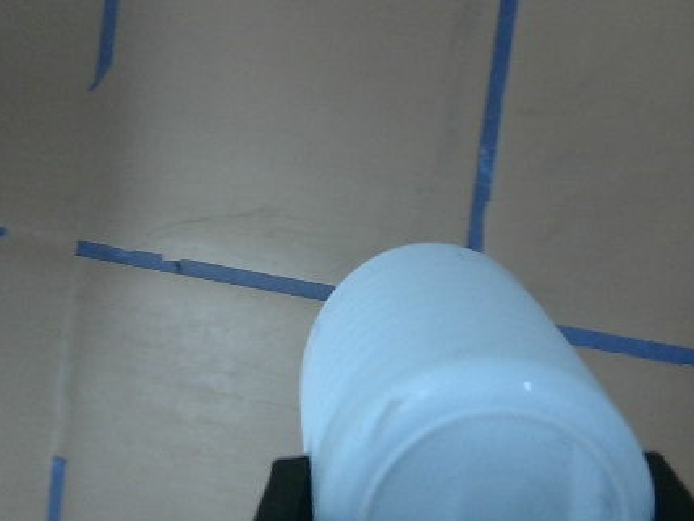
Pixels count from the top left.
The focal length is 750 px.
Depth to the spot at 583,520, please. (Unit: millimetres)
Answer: About 127 millimetres.
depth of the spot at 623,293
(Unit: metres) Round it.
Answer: Looks like 0.40 metres.
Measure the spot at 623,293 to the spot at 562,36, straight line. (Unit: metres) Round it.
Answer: About 0.14 metres apart.
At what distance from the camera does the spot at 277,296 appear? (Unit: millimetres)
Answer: I'd estimate 454 millimetres.
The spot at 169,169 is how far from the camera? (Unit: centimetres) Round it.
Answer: It's about 46 centimetres away.
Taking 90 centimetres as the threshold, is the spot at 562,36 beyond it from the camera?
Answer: No.
